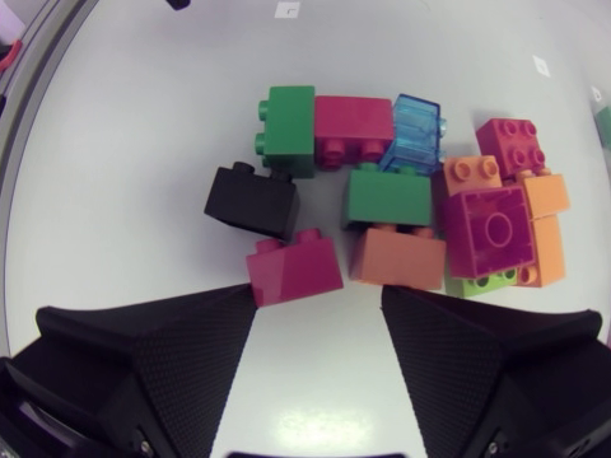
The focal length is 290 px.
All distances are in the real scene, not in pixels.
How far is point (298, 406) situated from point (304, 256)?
0.267 ft

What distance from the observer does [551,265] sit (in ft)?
0.315

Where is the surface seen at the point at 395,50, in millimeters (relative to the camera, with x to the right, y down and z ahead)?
(53, -108, 145)

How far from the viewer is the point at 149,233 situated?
0.447ft

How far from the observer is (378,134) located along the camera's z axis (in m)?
0.106

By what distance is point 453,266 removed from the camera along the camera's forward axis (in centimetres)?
10.2

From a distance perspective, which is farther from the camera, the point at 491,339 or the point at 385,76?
the point at 385,76

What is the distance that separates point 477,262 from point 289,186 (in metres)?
0.075

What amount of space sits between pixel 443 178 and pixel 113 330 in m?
0.130

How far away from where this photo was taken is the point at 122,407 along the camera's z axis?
0.035 meters

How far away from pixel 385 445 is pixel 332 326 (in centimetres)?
7.8

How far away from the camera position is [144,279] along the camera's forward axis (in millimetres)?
133

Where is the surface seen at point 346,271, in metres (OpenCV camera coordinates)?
(0.019, 0.020, 0.131)

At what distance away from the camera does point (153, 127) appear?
0.471 ft

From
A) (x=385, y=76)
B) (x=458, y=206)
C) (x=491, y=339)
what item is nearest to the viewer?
(x=491, y=339)

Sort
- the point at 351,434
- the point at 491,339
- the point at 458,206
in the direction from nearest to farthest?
the point at 491,339
the point at 458,206
the point at 351,434

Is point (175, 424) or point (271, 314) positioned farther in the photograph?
point (271, 314)

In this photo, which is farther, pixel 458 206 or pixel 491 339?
pixel 458 206

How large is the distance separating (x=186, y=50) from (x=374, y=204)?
0.156 m

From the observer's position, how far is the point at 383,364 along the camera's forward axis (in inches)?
4.92

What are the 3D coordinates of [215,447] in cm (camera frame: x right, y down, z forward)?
(-5.2, 12.2, 12.2)

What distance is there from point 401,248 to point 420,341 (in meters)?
0.035

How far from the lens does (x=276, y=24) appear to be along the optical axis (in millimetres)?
150
